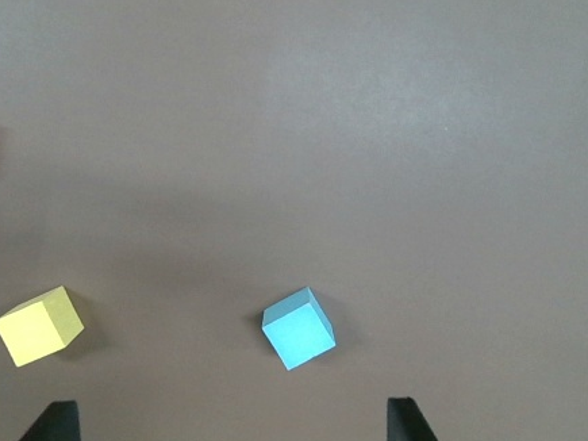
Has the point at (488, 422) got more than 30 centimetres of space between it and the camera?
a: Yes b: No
a
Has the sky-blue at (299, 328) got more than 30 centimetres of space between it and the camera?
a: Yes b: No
a
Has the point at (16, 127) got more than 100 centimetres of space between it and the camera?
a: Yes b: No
b
